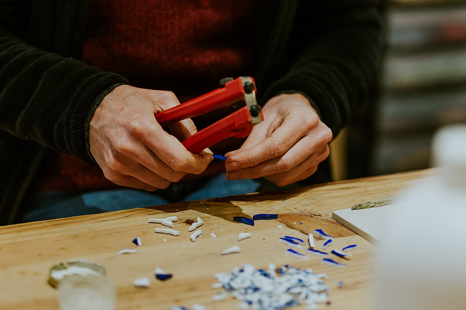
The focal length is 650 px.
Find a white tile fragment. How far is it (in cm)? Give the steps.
Location: (163, 219)
Endpoints: (148, 221), (177, 218)
Size in the image = √((177 - 148)² + (221 - 218)²) = 29 px
Physical size ≈ 3.4 cm
Depth = focal length · physical size / size in the image = 650 · 3.4 / 29 = 76.2 cm
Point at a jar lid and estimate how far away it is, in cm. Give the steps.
Location: (73, 270)
Endpoints: (48, 274), (101, 265)
Size in the image = √((101 - 48)² + (274 - 265)²) = 54 px
Physical size ≈ 5.3 cm
Depth = focal length · physical size / size in the image = 650 · 5.3 / 54 = 63.8 cm
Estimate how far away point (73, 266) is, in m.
0.645
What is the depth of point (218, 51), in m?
1.039
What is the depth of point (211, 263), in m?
0.676
